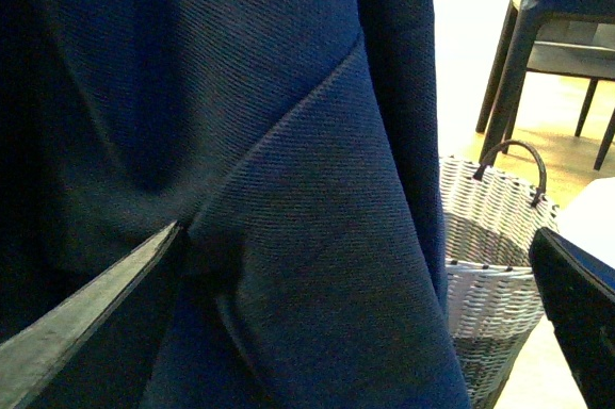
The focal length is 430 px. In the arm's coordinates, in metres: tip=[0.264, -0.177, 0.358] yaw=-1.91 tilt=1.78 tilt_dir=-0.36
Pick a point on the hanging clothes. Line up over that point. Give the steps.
Hanging clothes: at (240, 111)
Where the gripper would land: (356, 236)
Error right in the picture ≈ -0.022 m
Error up in the picture ≈ -0.012 m, after correcting for the viewing angle (in raw pixels, the point is above the landing spot)
Picture right, in the arm's axes = (cos(yaw), sin(yaw)) = (cos(-1.91), sin(-1.91)) = (-0.333, -0.943)
Picture up, in the arm's axes = (-sin(yaw), cos(yaw)) = (0.943, -0.333)
Move = error right · picture right + error up · picture up = -0.022 · (-0.333, -0.943) + (-0.012) · (0.943, -0.333) = (-0.004, 0.025) m
Goal = tip + move = (0.264, -0.177) + (-0.004, 0.025) = (0.260, -0.152) m
Distance to move = √((-0.004)² + 0.025²) = 0.025 m
Lined up before the move (within 0.02 m)? 0.025 ≥ 0.02, so no
